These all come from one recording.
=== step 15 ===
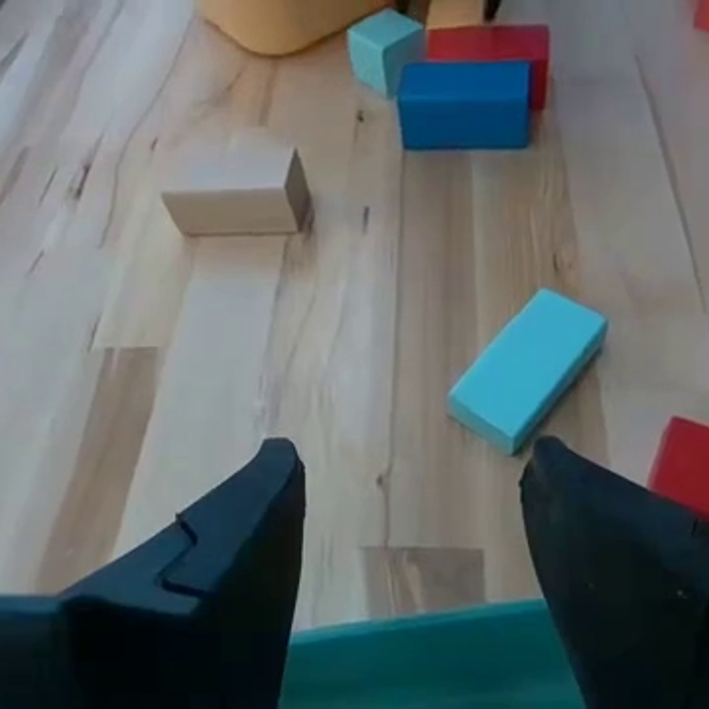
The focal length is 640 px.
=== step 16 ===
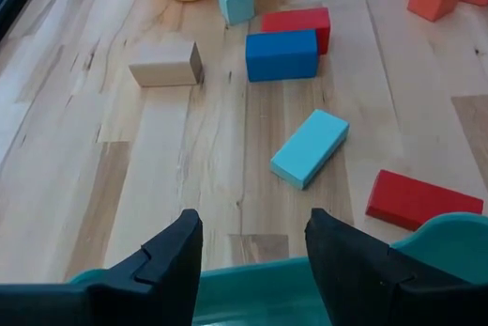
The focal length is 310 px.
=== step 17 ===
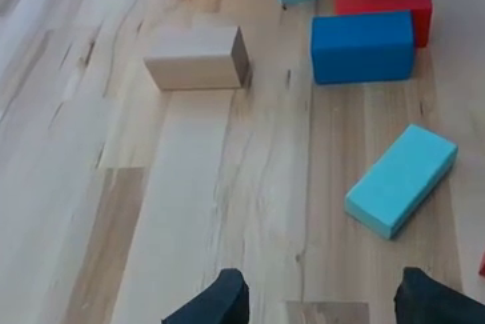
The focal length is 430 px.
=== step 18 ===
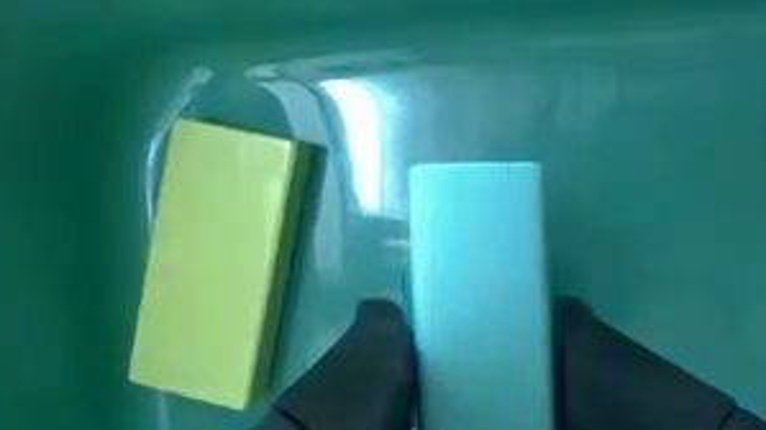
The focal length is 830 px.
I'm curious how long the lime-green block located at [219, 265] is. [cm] 6.0 centimetres
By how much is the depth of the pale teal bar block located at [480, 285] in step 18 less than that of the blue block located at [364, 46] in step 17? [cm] 16.0 centimetres
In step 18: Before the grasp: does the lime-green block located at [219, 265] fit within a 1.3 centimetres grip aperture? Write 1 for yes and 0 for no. 0
